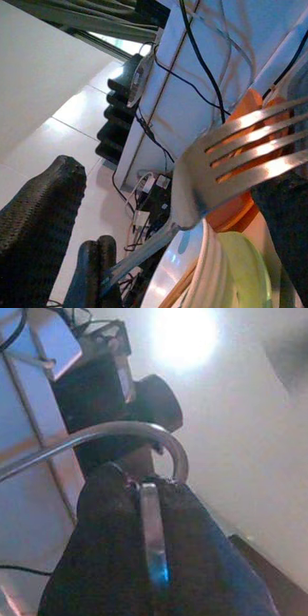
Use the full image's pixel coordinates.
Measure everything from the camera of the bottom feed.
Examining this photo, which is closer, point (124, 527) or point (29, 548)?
point (124, 527)

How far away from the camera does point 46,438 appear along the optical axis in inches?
22.24

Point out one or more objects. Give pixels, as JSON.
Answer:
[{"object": "faucet", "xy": [77, 443]}]

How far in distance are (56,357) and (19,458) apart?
0.521 feet

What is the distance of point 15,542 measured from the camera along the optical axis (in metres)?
0.663

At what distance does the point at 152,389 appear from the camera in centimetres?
80.0

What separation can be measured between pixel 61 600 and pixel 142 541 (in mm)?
16

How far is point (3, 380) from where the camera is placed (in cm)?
50.8

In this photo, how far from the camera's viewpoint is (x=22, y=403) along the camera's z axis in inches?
21.18

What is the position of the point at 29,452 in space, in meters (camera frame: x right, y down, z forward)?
(-0.173, -0.013, 0.577)

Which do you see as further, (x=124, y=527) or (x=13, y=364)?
(x=13, y=364)

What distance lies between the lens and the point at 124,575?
64 millimetres

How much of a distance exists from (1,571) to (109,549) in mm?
676

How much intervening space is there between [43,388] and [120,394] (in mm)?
195

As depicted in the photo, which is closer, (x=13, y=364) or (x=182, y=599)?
(x=182, y=599)

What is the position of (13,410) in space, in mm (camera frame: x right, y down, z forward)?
(-182, -65, 536)

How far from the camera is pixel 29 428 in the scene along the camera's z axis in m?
0.562

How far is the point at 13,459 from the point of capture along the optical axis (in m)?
0.569
